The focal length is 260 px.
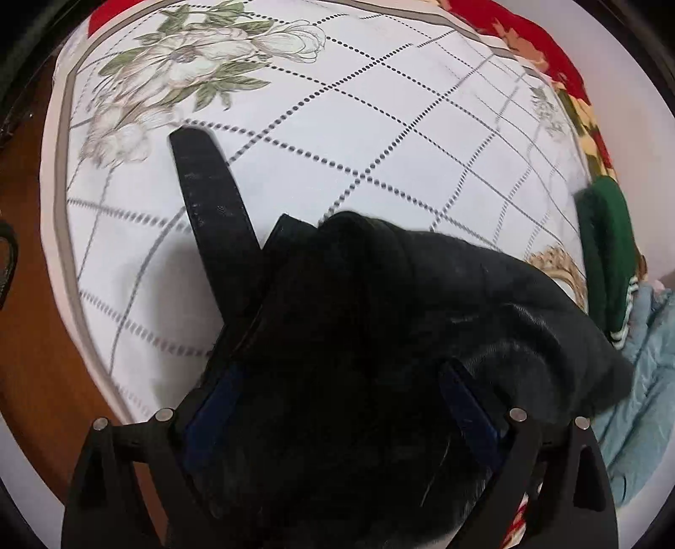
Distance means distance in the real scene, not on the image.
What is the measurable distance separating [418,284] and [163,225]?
13.5 centimetres

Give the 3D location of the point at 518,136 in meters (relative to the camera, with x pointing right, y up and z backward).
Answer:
(0.192, 0.164, -0.200)

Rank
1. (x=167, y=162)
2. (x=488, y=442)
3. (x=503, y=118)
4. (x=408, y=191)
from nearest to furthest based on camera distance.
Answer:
(x=488, y=442) < (x=167, y=162) < (x=408, y=191) < (x=503, y=118)

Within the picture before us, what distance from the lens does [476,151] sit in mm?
173

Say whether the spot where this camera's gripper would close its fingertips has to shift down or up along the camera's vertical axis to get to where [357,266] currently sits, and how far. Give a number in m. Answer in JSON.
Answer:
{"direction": "up", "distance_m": 0.044}

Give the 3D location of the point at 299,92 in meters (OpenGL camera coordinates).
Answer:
(-0.027, 0.119, -0.125)

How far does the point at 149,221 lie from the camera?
0.104 m

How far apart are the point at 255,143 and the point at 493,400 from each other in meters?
0.162

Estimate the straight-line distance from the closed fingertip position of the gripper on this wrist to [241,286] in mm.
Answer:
61

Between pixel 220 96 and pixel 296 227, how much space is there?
0.098 m

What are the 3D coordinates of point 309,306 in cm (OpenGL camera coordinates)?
(-1.6, -1.0, -12.1)

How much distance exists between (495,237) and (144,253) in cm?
23.7

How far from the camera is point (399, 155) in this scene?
0.149 m

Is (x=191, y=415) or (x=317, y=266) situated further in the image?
(x=317, y=266)

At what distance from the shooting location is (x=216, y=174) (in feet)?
0.361

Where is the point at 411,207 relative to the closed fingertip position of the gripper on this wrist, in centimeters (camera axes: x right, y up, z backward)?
(4.2, 8.3, -2.1)

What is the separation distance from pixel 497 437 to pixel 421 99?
0.696 feet

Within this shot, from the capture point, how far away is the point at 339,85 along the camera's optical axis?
13.3 centimetres

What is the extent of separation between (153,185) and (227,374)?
0.105m

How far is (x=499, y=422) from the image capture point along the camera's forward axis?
6.3 cm

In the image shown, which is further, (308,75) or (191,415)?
(308,75)

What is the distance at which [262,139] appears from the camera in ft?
0.395

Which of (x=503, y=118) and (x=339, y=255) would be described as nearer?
(x=339, y=255)

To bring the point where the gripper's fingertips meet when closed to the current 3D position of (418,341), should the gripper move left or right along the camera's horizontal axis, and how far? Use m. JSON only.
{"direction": "right", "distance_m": 0.039}

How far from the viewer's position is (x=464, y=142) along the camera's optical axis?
16.9cm

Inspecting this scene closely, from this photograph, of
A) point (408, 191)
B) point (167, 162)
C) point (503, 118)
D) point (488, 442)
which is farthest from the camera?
point (503, 118)

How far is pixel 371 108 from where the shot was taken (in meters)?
0.141
